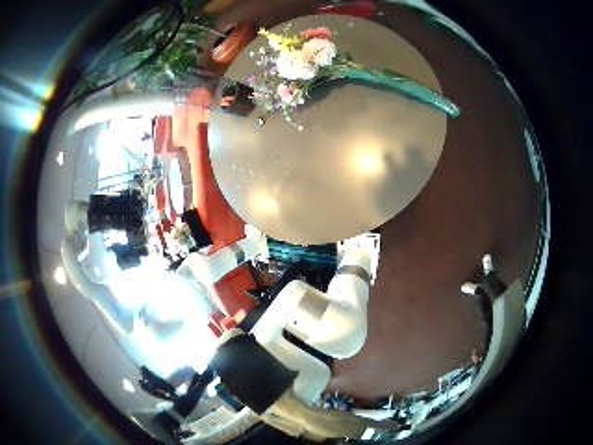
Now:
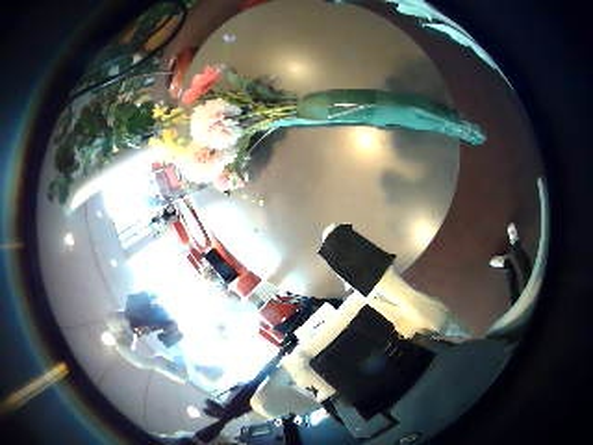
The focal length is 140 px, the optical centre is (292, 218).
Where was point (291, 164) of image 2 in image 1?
[342, 103]
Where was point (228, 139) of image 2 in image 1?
[326, 60]
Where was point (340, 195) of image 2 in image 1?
[373, 128]
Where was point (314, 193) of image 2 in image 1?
[354, 124]
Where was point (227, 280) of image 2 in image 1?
[198, 243]
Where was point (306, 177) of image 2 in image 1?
[351, 112]
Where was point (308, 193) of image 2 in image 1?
[349, 124]
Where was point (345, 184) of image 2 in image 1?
[378, 122]
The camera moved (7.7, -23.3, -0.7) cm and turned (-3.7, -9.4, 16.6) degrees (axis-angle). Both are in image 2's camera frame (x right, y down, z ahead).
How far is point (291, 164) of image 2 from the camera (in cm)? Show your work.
In image 1: (342, 103)
Lens distortion: too large to triangulate
Estimated depth: about 24.0 cm
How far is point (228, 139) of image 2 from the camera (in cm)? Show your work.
In image 1: (326, 60)
Lens distortion: too large to triangulate
Estimated depth: about 14.9 cm
